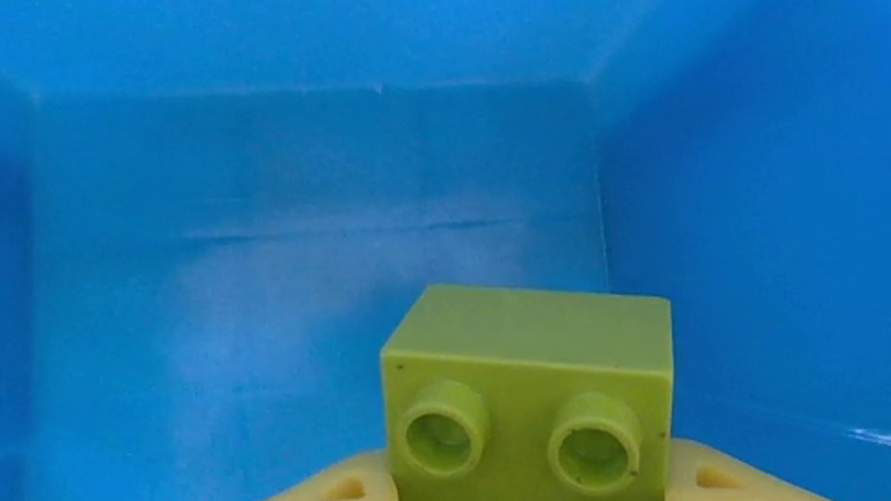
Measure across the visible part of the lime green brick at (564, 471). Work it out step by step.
Real span ≈ 3.0 cm
Endpoints: (391, 471), (667, 471)
Apparent span = 667 − 391 = 276 px
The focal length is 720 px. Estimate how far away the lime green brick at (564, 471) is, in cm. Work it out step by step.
Depth = focal length × real span ÷ apparent span = 720 × 3.0 ÷ 276 = 7.8 cm
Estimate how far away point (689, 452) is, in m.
0.09
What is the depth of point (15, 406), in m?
0.14
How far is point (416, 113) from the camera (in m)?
0.17
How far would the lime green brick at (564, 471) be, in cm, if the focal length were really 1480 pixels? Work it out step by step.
Depth = focal length × real span ÷ apparent span = 1480 × 3.0 ÷ 276 = 16.1 cm
